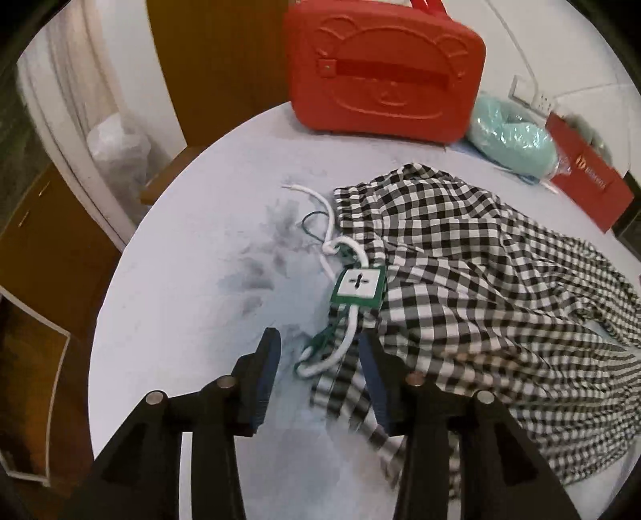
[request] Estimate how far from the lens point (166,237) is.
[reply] 270mm.
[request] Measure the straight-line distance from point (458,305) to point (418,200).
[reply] 123mm.
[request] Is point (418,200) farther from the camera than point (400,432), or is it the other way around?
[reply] Point (418,200).
